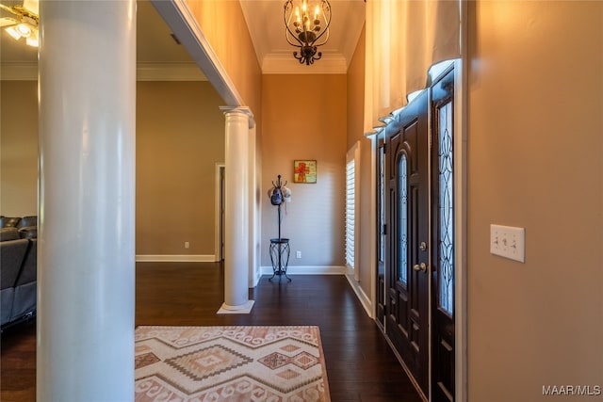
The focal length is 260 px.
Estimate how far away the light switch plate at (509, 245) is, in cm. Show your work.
Edge pixels: (490, 224), (523, 262)
Real span ≈ 19.5 cm
Span in pixels = √((523 − 490)² + (262 − 224)²) = 50 px
Distance = focal length × real span / span in pixels = 260 × 19.5 / 50 = 101.4 cm
